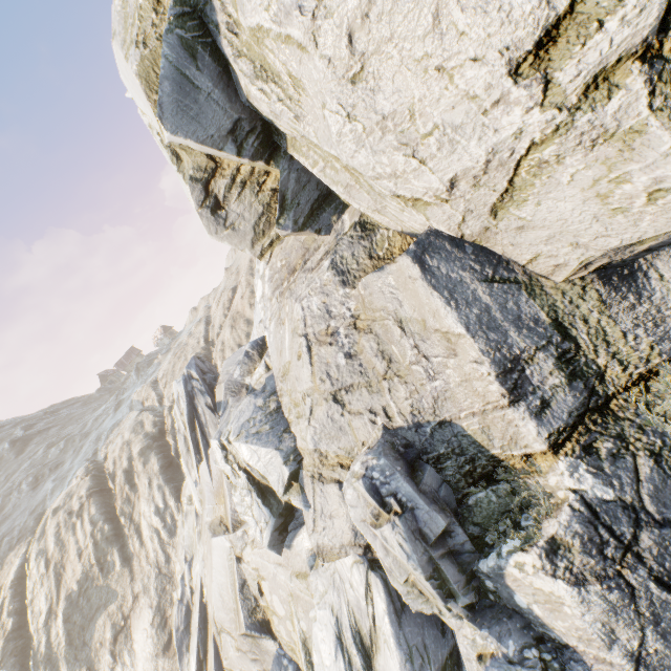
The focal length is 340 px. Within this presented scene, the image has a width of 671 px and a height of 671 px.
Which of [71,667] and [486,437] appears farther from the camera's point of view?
[71,667]

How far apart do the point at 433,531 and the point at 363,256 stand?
7376mm

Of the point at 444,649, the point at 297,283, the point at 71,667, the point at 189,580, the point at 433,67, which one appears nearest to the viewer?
the point at 433,67

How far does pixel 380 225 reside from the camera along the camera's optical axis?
31.7ft

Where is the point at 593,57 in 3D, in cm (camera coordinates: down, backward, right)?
(-336, -405, 312)

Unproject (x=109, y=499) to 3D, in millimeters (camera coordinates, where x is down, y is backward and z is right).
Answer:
(15635, -31969, -21529)

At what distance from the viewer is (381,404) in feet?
31.4

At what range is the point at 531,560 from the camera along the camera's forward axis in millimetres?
6793

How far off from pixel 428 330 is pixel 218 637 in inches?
742

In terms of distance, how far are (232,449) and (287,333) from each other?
5526 millimetres

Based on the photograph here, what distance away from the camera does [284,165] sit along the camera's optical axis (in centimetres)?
1040

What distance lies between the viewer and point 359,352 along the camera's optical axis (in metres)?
10.1

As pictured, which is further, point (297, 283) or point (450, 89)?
point (297, 283)

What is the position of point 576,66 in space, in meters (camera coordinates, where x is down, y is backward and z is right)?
(-3.40, -4.25, 3.05)

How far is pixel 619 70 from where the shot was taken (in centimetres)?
420

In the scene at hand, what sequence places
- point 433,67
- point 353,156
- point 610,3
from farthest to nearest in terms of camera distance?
point 353,156 > point 433,67 > point 610,3

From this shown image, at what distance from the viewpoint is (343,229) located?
10.7m

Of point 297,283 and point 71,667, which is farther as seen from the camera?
point 71,667

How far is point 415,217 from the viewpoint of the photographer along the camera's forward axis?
26.9 feet

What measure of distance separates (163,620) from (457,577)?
22569 millimetres

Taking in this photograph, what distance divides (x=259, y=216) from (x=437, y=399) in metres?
9.51

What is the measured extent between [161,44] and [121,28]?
1.57m

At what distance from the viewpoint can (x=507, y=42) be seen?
445cm
